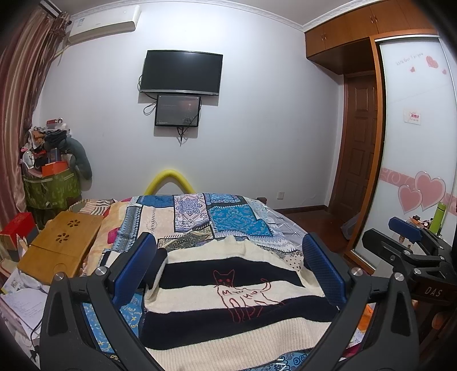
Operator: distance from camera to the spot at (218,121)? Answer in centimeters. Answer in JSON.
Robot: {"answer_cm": 162.8}
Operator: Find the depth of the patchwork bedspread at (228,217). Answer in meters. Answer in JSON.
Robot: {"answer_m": 0.856}
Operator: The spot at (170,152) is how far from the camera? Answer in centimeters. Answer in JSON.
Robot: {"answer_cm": 158.8}
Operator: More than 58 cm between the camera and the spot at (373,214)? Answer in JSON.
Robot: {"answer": true}
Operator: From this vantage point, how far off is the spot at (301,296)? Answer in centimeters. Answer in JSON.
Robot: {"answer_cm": 31.5}
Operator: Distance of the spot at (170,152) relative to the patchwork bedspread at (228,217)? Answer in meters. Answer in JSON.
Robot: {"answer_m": 1.026}
